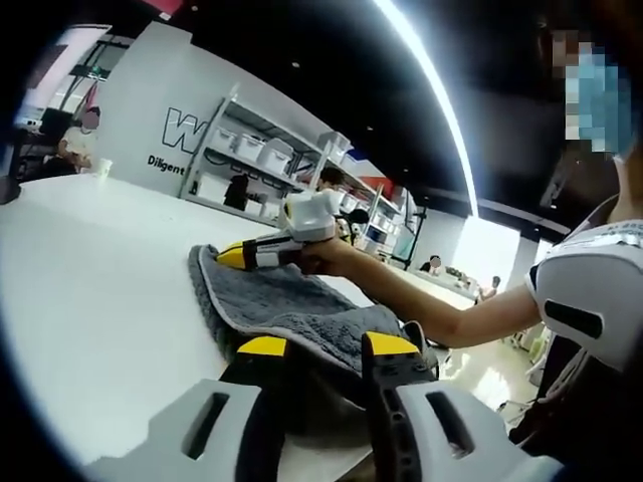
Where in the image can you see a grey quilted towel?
(291, 301)

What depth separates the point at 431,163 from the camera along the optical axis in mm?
3608

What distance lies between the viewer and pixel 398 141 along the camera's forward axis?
131.05 inches

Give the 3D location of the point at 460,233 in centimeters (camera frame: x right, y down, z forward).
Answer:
(356.4, -19.8, 479.5)

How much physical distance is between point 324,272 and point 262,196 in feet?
9.201

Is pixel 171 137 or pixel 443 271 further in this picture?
pixel 443 271

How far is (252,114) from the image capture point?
83.02 inches

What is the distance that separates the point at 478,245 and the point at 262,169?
519.4 cm

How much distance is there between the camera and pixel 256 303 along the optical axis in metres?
0.239

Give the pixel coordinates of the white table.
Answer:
[100,281]

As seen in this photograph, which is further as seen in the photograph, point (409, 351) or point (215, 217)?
point (215, 217)

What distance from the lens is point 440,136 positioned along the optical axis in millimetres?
2698

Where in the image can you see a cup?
[103, 167]

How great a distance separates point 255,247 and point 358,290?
12.09 inches

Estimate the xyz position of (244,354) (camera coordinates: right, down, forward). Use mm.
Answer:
(-36, 51, 80)

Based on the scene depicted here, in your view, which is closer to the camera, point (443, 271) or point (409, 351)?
point (409, 351)

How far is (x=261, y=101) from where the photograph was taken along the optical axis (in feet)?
8.256

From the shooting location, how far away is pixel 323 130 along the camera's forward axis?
11.202 feet

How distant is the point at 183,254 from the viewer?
11.58 inches

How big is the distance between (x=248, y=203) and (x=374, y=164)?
3.107 metres
